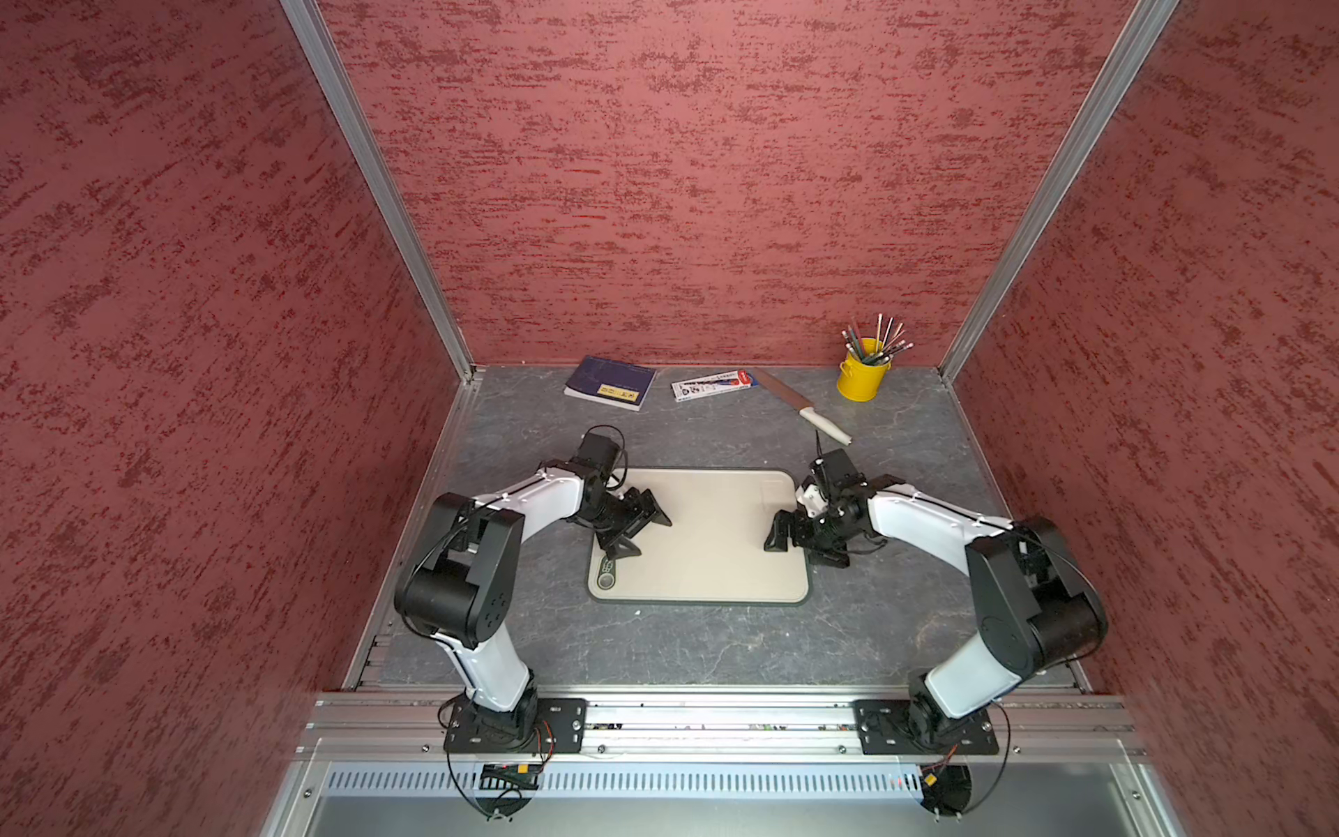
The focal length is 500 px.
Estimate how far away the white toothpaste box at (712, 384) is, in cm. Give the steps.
Opposite edges: (671, 393), (754, 376)
True span ≈ 20.5 cm
Span in the image = √((754 − 671)² + (393 − 376)²) = 85 px
Distance from the camera = focal length × true span ÷ span in the image = 500 × 20.5 ÷ 85 = 120.6 cm
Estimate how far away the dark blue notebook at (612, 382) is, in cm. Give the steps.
Opposite edges: (575, 372), (648, 391)
True span ≈ 18.7 cm
Span in the image = √((648 − 575)² + (391 − 372)²) = 75 px
Distance from the camera = focal length × true span ÷ span in the image = 500 × 18.7 ÷ 75 = 124.7 cm
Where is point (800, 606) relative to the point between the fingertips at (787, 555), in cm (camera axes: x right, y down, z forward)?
1.5, 7.7, -4.0
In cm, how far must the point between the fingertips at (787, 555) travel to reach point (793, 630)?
12.4
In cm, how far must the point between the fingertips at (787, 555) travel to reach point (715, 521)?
14.7
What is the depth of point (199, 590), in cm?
58.1
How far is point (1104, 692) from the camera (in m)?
0.82
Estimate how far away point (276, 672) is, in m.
0.69
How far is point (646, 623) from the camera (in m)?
0.85
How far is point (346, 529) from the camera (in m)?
0.84
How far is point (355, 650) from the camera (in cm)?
86.7
